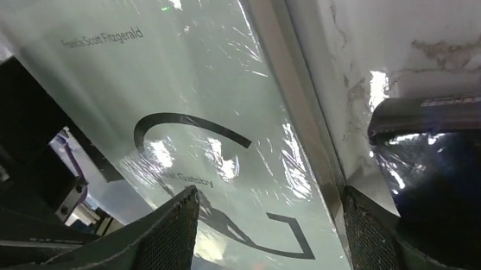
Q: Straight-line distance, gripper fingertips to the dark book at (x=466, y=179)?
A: 8.6 centimeters
